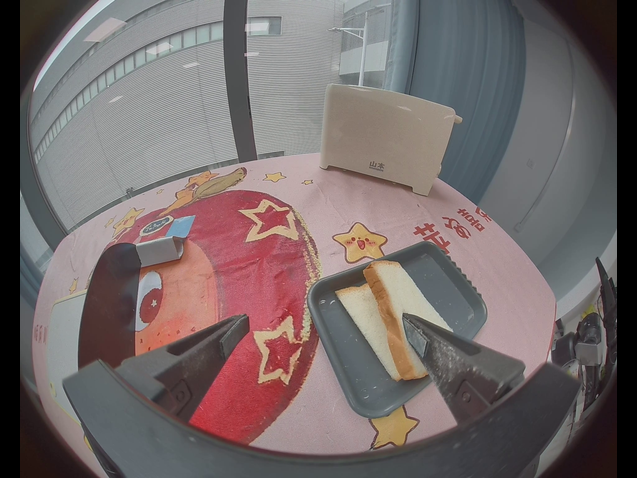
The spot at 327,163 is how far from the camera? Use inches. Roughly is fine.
12 inches
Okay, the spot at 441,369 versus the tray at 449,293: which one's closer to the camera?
The spot at 441,369
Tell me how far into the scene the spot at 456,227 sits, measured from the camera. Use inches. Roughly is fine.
9 inches
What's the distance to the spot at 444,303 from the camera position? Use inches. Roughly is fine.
5 inches
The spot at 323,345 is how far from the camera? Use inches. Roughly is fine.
4 inches
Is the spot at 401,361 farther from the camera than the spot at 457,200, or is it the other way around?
The spot at 457,200
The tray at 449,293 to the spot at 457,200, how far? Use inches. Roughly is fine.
10 inches
